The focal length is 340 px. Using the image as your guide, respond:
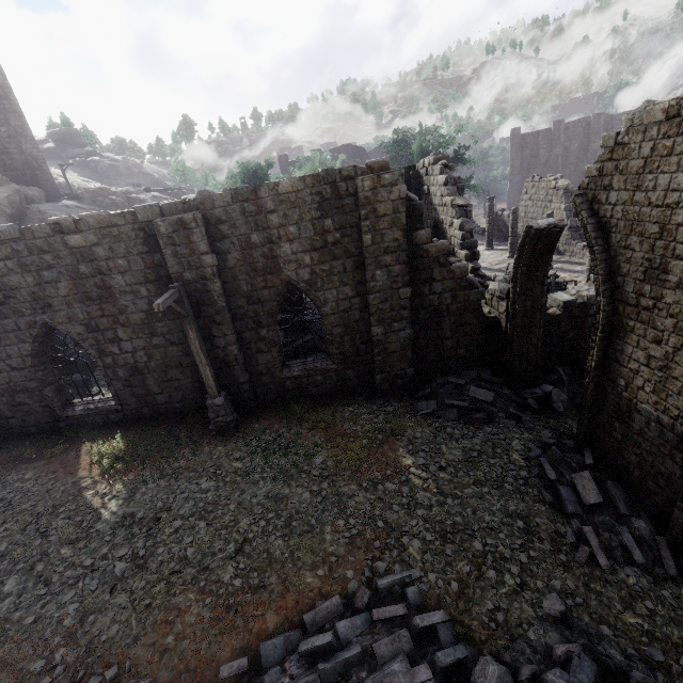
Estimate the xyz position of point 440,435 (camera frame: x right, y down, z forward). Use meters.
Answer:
(2.88, 2.75, 9.95)

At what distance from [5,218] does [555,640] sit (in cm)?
4212

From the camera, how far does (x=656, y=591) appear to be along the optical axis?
238 inches

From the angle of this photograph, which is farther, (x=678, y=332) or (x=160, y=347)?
(x=160, y=347)

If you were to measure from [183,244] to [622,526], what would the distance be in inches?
473

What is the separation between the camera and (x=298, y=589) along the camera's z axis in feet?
21.0

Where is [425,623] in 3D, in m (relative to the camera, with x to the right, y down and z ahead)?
(1.39, 4.67, 5.65)

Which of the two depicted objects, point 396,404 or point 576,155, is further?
point 576,155

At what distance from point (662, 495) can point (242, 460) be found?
9463 millimetres

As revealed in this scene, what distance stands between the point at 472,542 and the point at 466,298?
7.02 m

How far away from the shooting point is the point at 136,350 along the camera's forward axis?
35.8 ft

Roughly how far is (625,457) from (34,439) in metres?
16.9

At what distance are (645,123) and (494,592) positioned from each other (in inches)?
336

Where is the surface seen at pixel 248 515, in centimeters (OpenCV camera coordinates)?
(-218, 407, 796)

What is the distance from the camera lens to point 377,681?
4.93m

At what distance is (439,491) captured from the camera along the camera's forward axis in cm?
816

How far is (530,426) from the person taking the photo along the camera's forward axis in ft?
32.7

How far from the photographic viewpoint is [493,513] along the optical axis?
7.54 metres

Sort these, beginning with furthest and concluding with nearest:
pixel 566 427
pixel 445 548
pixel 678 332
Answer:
1. pixel 566 427
2. pixel 445 548
3. pixel 678 332

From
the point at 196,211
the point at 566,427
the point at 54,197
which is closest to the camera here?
the point at 196,211

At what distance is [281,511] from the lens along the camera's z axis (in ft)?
26.2

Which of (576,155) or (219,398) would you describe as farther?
(576,155)

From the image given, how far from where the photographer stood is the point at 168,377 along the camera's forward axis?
11398mm
